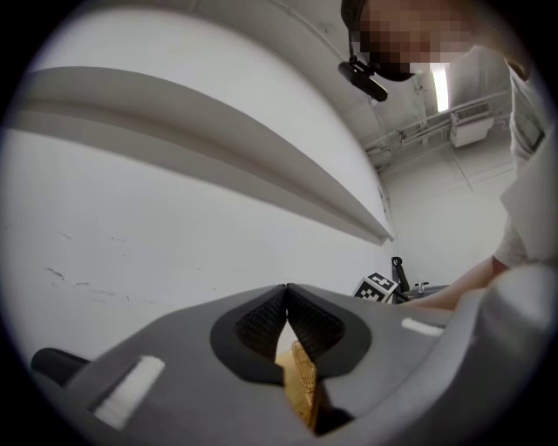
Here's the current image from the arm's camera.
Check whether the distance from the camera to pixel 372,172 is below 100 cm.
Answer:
No.
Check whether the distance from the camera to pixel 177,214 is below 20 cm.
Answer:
No.
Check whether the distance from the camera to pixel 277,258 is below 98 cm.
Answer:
Yes.
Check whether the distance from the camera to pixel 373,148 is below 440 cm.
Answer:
Yes.
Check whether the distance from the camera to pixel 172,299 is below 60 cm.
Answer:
Yes.
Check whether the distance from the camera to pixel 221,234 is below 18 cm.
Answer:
No.
